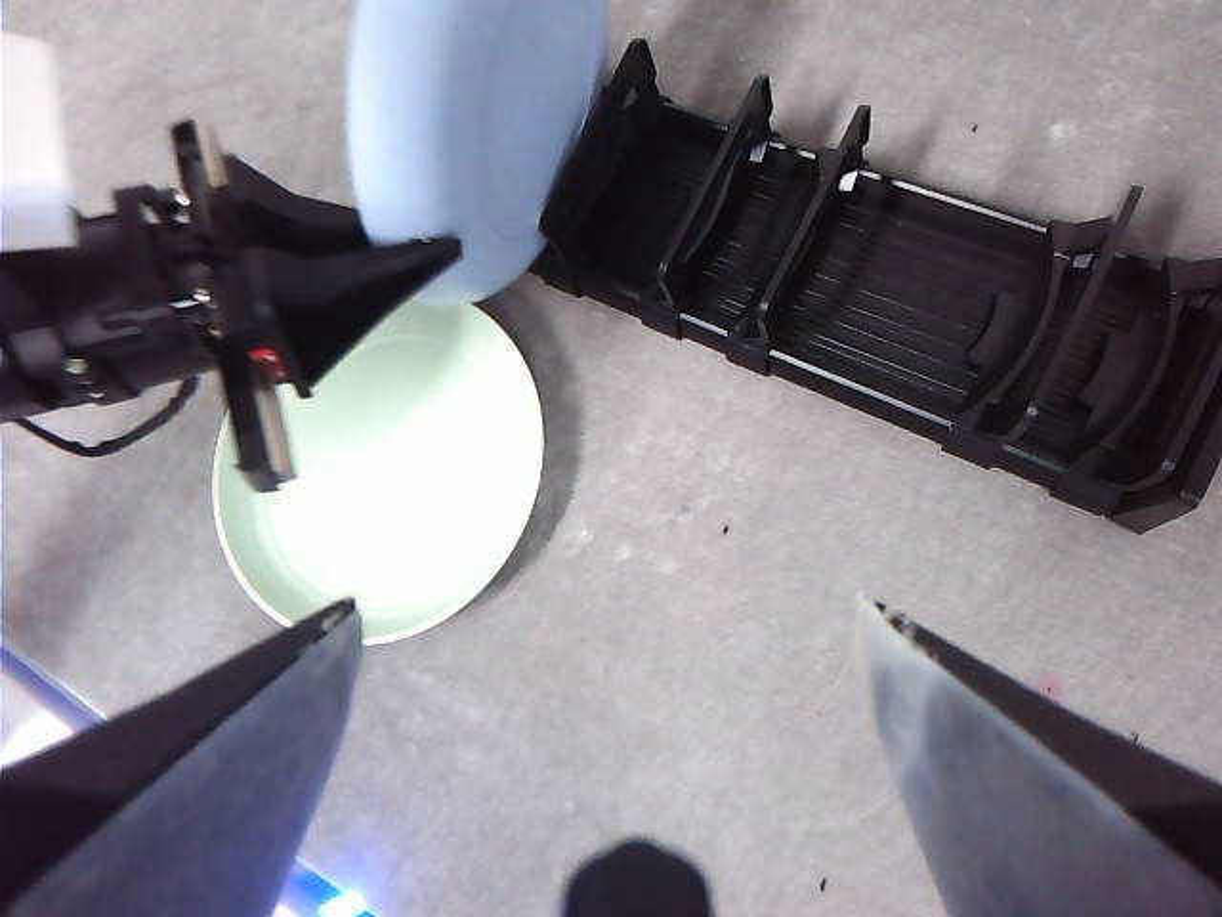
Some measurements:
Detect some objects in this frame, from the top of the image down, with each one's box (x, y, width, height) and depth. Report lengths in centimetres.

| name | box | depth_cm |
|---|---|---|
| black dish rack | [535, 40, 687, 491] | 39.3 |
| light green plate | [214, 304, 330, 340] | 48.3 |

